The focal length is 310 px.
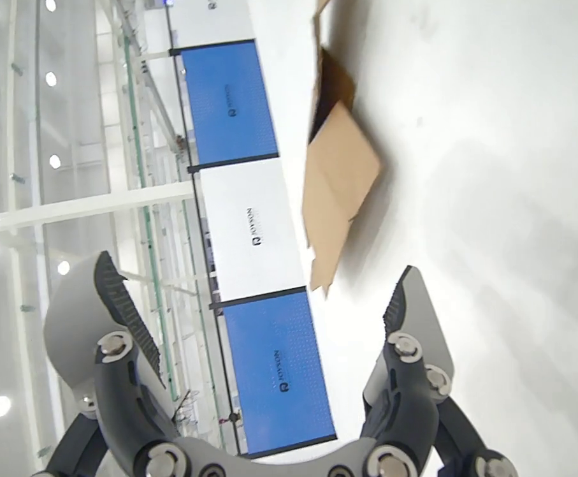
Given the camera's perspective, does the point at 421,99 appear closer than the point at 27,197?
Yes

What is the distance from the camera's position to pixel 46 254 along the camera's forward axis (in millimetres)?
3622

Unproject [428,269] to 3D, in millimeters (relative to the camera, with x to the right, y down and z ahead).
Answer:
(73, 16, 161)

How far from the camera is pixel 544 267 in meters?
0.097

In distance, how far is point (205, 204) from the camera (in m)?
2.967

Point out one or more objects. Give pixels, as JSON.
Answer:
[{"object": "carton", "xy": [338, 176]}]

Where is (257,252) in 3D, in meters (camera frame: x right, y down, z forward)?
(-0.300, 0.131, 2.880)

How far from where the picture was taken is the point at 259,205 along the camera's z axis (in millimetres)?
2990

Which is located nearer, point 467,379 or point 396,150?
point 467,379

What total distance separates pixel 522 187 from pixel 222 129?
333.0 centimetres

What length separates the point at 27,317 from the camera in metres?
3.360

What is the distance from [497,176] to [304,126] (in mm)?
275

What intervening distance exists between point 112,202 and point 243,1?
8.737 feet

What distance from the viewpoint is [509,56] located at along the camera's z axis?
10.1 centimetres

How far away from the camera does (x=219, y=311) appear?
283.3 centimetres

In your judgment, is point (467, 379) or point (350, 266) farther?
point (350, 266)

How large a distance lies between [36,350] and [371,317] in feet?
15.281

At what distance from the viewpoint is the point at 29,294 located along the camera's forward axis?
3.479 meters
